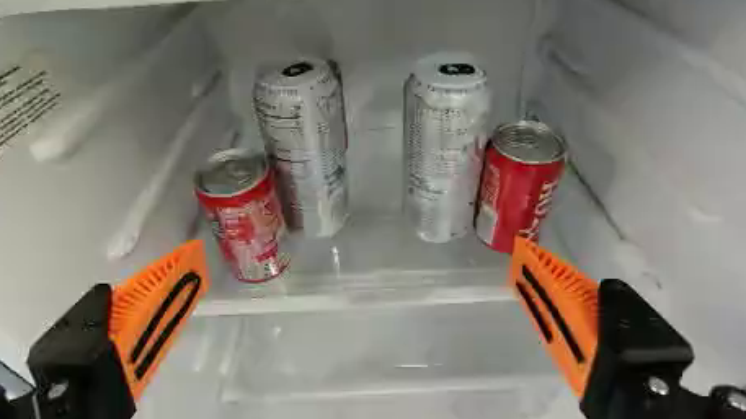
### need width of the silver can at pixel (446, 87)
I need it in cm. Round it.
The silver can at pixel (446, 87) has a width of 6 cm.

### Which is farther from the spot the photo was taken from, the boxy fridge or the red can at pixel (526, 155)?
In this photo, of the boxy fridge and the red can at pixel (526, 155), the more distant one is the boxy fridge.

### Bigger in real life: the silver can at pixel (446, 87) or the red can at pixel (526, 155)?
When the silver can at pixel (446, 87) is compared to the red can at pixel (526, 155), the one with the greater longest dimension is the silver can.

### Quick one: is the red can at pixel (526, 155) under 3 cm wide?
no

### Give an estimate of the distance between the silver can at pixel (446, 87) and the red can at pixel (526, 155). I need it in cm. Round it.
From the silver can at pixel (446, 87) to the red can at pixel (526, 155) it is 8 cm.

